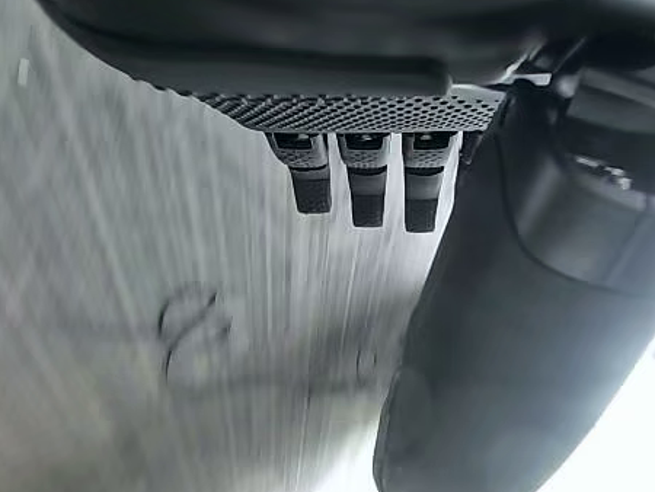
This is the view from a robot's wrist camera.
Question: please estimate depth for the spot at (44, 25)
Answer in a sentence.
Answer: The camera is 560 mm from the spot at (44, 25).

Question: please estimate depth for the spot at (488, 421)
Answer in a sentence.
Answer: The camera is 63 mm from the spot at (488, 421).

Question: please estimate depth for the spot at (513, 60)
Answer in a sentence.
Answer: The camera is 52 mm from the spot at (513, 60).

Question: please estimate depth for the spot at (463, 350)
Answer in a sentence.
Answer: The camera is 63 mm from the spot at (463, 350).

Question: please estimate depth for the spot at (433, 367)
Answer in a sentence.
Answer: The camera is 67 mm from the spot at (433, 367).

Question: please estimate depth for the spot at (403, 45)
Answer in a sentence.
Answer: The camera is 52 mm from the spot at (403, 45).

